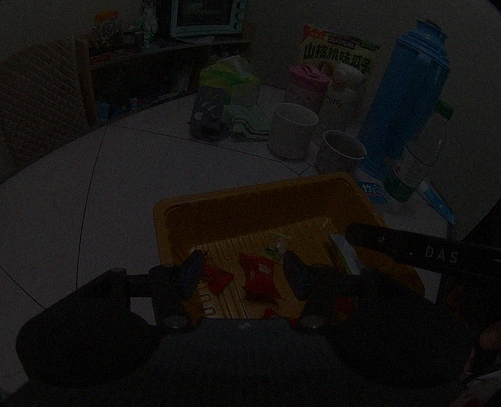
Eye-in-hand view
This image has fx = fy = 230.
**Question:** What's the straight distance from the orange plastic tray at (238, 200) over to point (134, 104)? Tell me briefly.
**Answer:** Roughly 0.995 metres in a straight line.

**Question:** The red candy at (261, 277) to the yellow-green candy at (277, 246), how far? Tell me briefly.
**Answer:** 0.063 metres

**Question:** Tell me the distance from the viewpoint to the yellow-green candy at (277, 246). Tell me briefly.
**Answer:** Depth: 0.289 metres.

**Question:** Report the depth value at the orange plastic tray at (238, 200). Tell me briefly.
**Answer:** Roughly 0.272 metres from the viewpoint.

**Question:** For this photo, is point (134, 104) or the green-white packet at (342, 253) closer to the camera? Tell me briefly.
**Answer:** The green-white packet at (342, 253) is nearer.

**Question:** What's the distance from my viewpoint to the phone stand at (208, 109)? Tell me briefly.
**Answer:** About 0.415 metres.

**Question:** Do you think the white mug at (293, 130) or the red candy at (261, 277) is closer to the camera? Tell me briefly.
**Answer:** The red candy is nearer the lens.

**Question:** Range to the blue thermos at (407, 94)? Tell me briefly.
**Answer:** Roughly 0.291 metres.

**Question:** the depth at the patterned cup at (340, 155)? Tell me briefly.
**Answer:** Maybe 0.361 metres.

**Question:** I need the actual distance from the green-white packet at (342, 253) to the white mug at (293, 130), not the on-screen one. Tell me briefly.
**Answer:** approx 0.221 metres

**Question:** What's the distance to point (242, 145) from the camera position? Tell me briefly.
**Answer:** It's 0.451 metres away.

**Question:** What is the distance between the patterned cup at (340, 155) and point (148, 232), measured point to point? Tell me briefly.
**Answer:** The distance is about 0.317 metres.

